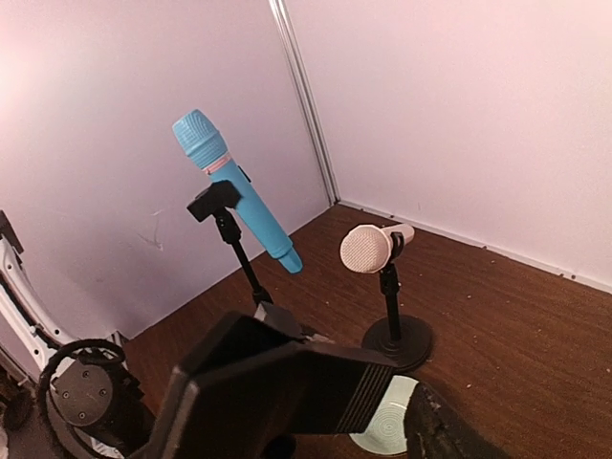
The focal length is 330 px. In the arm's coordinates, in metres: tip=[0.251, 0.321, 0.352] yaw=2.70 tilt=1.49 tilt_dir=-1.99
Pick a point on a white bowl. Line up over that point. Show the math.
White bowl: at (383, 439)
Going straight down, the gripper lands at: (322, 412)
Gap right in the image ≈ 0.004 m
Gap up in the image ≈ 0.118 m (as if seen from straight overhead; perspective puts the point's pixel below the landing spot)
Image right, in the arm's axes = (cos(yaw), sin(yaw)) = (cos(2.70), sin(2.70)) = (-0.904, 0.427)
Image up, in the arm's axes = (-sin(yaw), cos(yaw)) = (-0.427, -0.904)
Move = gap right * image right + gap up * image up = 0.004 * (-0.904, 0.427) + 0.118 * (-0.427, -0.904) = (-0.054, -0.105) m
Goal = tip + move = (0.251, 0.321) + (-0.054, -0.105) = (0.197, 0.216) m
Length of the move = sqrt((-0.054)^2 + (-0.105)^2) = 0.118 m
Lined up to begin with (within 0.02 m)? 0.118 >= 0.02, so no
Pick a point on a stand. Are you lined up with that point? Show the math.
Stand: at (400, 337)
Going straight down, the gripper lands at: (322, 412)
Gap right in the image ≈ 0.054 m
Gap up in the image ≈ 0.274 m
Image right, in the arm's axes = (cos(yaw), sin(yaw)) = (cos(2.70), sin(2.70)) = (-0.904, 0.427)
Image up, in the arm's axes = (-sin(yaw), cos(yaw)) = (-0.427, -0.904)
Move = gap right * image right + gap up * image up = 0.054 * (-0.904, 0.427) + 0.274 * (-0.427, -0.904) = (-0.166, -0.225) m
Goal = tip + move = (0.251, 0.321) + (-0.166, -0.225) = (0.085, 0.096) m
Length of the move = sqrt((-0.166)^2 + (-0.225)^2) = 0.280 m
Lined up (within 0.02 m)? 0.280 >= 0.02, so no
